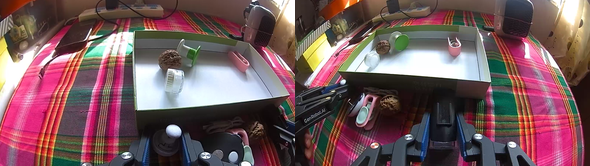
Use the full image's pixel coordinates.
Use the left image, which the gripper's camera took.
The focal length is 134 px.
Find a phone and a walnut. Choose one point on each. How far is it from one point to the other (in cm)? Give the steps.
Phone: at (75, 36), depth ≈ 21.3 cm
Walnut: at (170, 59), depth ≈ 16.7 cm
Difference in the image plane ≈ 20.9 cm
Depth difference = 21.3 - 16.7 = 4.6 cm
Total distance = √(difference in the image plane² + depth difference²) = √(20.9² + 4.6²) = 21.4 cm
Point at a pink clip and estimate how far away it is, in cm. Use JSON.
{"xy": [239, 61], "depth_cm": 21.3}
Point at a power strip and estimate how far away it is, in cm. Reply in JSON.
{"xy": [122, 12], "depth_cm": 30.9}
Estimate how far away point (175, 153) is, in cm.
11.8
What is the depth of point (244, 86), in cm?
19.4
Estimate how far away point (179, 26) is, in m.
0.31
